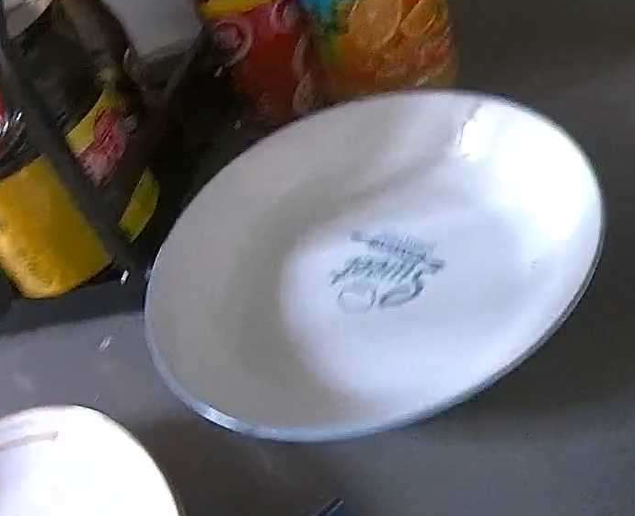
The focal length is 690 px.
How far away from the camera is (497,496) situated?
230mm

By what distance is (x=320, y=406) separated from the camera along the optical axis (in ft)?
0.890

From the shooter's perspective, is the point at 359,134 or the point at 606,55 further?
the point at 606,55

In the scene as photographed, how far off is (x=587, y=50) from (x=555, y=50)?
22mm

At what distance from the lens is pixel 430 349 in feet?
0.922

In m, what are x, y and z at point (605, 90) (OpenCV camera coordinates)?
(0.167, -0.106, 0.378)

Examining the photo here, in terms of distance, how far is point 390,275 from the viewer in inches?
12.50

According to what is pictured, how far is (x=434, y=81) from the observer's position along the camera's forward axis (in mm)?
398

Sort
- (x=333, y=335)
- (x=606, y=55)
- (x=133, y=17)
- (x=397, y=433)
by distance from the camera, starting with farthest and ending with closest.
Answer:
1. (x=133, y=17)
2. (x=606, y=55)
3. (x=333, y=335)
4. (x=397, y=433)

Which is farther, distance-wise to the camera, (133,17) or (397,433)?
(133,17)

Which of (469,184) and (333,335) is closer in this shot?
(333,335)

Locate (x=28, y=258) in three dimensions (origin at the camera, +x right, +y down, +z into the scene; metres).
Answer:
(-0.157, -0.004, 0.345)

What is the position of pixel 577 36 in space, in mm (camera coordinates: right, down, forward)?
(167, -155, 423)

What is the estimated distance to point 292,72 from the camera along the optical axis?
421mm

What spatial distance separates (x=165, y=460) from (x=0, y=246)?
0.150m

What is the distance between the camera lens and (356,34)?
37.1 cm

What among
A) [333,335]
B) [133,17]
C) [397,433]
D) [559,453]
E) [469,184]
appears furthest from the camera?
[133,17]

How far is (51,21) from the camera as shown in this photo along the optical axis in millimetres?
320

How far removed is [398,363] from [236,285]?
0.097m

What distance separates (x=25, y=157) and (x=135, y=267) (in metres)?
0.080

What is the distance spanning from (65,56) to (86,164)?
0.058 metres

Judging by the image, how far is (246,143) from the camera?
0.453m

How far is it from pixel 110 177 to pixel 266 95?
12.9 cm
